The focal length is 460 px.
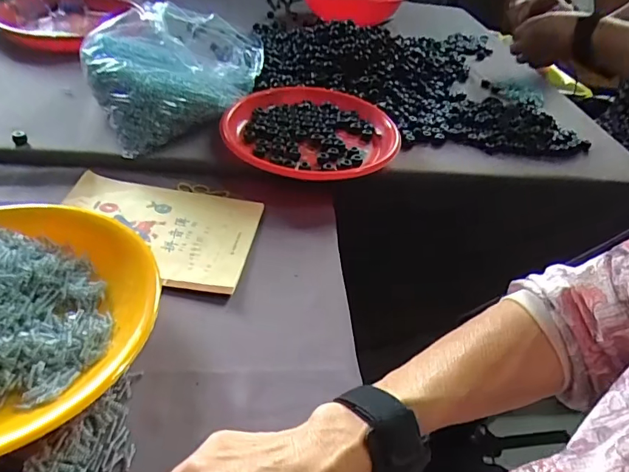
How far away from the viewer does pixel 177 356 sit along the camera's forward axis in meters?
0.372

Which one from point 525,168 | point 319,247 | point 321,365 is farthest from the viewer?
point 525,168

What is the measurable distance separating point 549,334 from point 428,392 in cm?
9.1

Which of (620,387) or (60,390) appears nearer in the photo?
(620,387)

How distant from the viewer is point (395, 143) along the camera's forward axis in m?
0.589

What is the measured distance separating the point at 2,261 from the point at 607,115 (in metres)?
1.027

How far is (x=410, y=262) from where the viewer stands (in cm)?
71.0

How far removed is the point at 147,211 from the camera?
1.665ft

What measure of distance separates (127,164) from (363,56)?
1.402ft

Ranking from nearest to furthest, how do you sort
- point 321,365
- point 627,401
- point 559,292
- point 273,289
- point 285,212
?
point 627,401 < point 559,292 < point 321,365 < point 273,289 < point 285,212

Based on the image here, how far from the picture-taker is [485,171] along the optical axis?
2.052ft

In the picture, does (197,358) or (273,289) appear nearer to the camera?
(197,358)

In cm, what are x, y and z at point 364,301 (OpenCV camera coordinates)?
(8.2, 10.7, 75.4)

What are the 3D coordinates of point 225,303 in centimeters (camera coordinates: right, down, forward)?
(-8.2, 6.2, 42.3)

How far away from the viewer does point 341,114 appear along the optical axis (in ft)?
2.183

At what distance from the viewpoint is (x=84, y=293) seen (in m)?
0.396

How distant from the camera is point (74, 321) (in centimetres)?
37.0

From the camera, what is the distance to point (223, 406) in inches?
13.75

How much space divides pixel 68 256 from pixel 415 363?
0.323 metres

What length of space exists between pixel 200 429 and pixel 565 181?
0.580m

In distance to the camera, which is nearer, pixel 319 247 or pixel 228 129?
pixel 319 247

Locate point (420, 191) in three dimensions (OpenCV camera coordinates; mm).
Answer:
(142, -59, 616)

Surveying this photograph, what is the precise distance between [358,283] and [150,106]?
1.295 feet
